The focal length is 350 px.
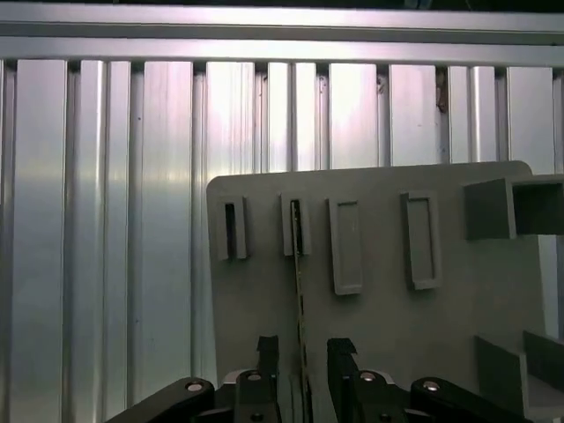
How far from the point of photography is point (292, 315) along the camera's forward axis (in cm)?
21.1

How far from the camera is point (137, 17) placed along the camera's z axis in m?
0.221

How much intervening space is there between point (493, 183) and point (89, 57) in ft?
0.838

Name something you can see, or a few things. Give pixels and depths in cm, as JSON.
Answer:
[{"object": "ribbed aluminium worktop", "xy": [106, 221], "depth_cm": 22.0}, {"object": "grey fixture plate", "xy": [378, 318], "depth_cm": 21.3}]

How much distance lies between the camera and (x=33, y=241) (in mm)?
216

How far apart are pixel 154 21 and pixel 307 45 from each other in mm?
99

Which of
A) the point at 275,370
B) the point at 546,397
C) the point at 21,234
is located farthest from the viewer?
the point at 21,234

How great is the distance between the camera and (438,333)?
214mm

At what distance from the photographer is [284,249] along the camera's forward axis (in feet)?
0.670

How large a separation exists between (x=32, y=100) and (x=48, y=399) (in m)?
0.188

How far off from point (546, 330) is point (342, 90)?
0.206m

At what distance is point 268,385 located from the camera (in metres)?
0.108

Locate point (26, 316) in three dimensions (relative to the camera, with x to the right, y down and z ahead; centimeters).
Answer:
(-15.7, 6.2, 21.4)

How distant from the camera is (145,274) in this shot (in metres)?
0.219

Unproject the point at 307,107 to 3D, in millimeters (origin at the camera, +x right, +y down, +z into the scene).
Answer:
(17, -71, 226)

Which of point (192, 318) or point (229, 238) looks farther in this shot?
point (192, 318)

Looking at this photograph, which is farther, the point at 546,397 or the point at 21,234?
the point at 21,234

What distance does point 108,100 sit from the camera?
223mm
